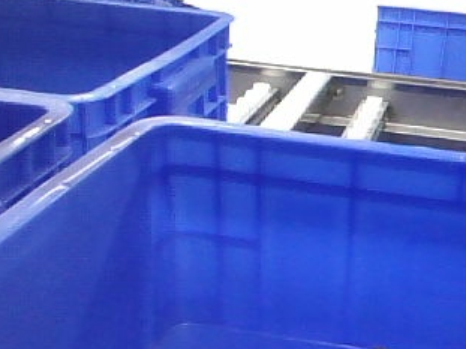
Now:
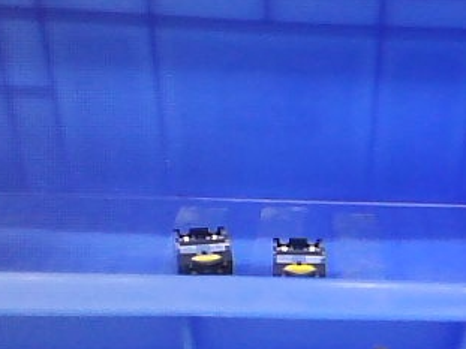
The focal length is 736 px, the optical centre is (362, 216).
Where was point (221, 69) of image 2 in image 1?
[409, 239]
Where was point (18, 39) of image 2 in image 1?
[236, 199]
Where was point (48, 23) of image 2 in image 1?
[264, 187]
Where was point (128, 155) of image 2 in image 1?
[313, 304]
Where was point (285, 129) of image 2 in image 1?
[462, 298]
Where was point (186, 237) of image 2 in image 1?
out of view
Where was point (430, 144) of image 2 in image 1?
out of view
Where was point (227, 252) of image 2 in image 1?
out of view
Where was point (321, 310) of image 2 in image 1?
out of view
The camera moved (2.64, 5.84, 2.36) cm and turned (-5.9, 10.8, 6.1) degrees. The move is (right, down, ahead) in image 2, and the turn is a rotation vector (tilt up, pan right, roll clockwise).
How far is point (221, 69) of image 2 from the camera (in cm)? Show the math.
Same point in image 1: (409, 239)
Lens distortion: small
With the camera's turn undone = (409, 239) rotated by (5.9, -10.8, -6.1) degrees = (268, 165)
Parallax in y = 165 − 69 = 96 px
Pixels from centre = 165 − 216 = -51 px
Depth = (focal length × move down − pixels from centre × move ahead) ÷ parallax = (736 × 5.84 − (-51) × 2.36) ÷ 96 = (4298.24 − (-120.36)) ÷ 96 = 4418.6 ÷ 96 = 46.0 cm
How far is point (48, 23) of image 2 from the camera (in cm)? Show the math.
Same point in image 1: (264, 187)
Lens distortion: small
With the camera's turn undone = (264, 187) rotated by (5.9, -10.8, -6.1) degrees = (109, 126)
Parallax in y = 126 − 23 = 103 px
Pixels from centre = 126 − 216 = -90 px
Depth = (focal length × move down − pixels from centre × move ahead) ÷ parallax = (736 × 5.84 − (-90) × 2.36) ÷ 103 = (4298.24 − (-212.4)) ÷ 103 = 4510.64 ÷ 103 = 43.8 cm
